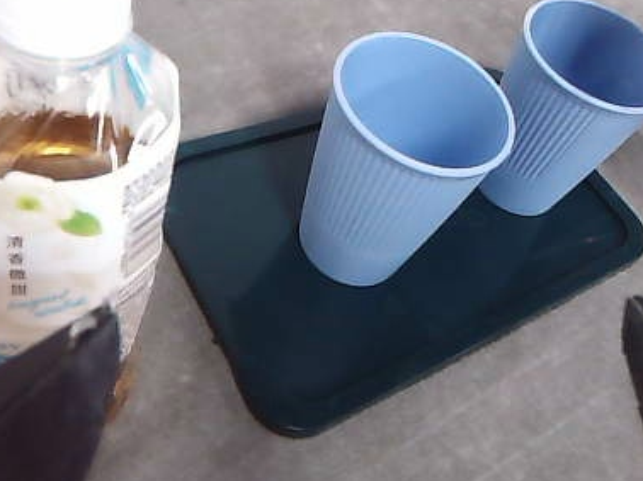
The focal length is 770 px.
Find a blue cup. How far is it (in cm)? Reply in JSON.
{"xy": [419, 124], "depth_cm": 38.1}
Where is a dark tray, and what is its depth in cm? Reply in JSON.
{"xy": [317, 349], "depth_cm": 35.9}
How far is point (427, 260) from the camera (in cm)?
41.3
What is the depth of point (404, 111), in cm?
37.9
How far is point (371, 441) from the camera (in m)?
0.342
